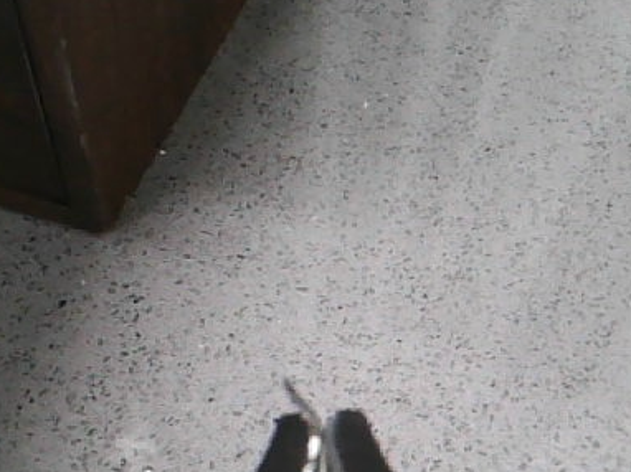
further back: the surface at <179, 38> or the surface at <605, 420>: surface at <179, 38>
the surface at <80, 367> camera distance (centimetres): 28.3
the surface at <458, 254> depth value (centimetres): 32.3
